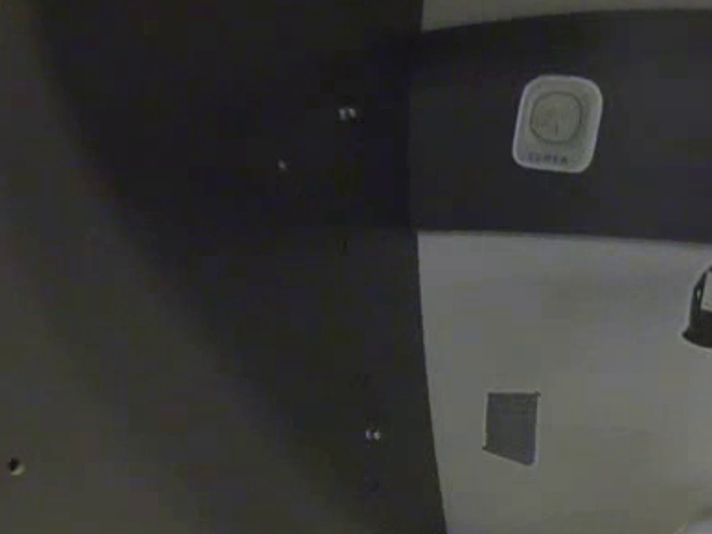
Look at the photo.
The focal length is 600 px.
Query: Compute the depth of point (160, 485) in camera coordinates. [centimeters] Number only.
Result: 18.0
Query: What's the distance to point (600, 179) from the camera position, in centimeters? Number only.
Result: 23.8
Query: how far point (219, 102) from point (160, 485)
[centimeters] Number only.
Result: 14.4
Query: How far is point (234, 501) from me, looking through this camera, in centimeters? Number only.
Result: 20.6
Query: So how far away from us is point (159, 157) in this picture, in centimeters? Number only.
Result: 18.4
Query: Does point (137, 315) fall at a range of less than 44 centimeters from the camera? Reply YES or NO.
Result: YES
